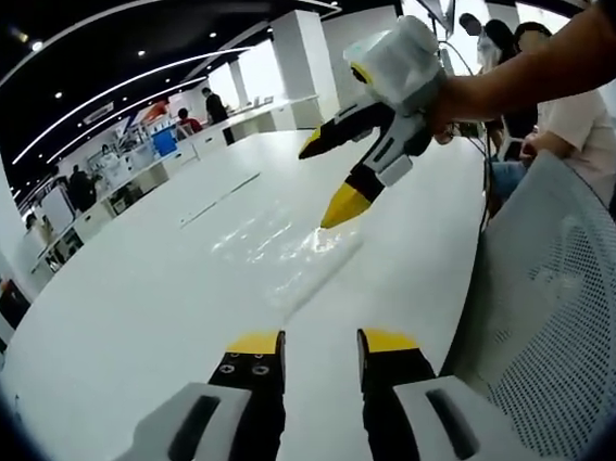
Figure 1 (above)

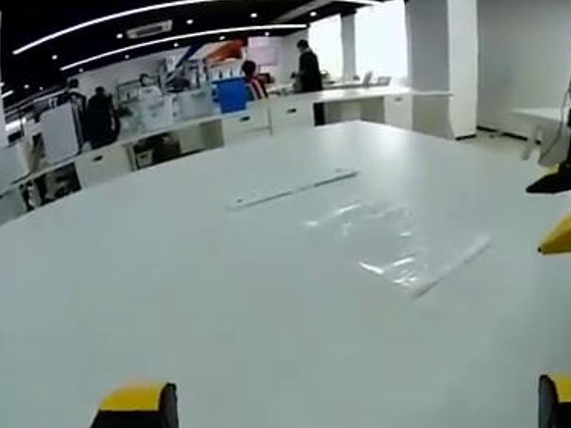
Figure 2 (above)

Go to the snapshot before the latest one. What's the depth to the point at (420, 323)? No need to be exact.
The depth is 8 in.
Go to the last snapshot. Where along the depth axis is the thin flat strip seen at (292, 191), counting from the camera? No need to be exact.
Roughly 25 in from the viewpoint.
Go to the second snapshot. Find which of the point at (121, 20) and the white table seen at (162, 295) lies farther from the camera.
The farther one is the point at (121, 20).
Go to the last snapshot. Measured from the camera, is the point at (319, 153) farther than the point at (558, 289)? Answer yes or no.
Yes.
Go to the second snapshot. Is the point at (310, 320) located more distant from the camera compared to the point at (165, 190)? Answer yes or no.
No.
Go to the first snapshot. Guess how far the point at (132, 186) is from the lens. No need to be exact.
I'd say 143 in.
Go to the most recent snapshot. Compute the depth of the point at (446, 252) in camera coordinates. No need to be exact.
That's 15 in.
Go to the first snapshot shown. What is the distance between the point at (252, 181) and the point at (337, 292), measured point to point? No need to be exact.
About 18 in.
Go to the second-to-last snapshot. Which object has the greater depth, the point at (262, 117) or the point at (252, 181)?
The point at (262, 117) is the more distant one.
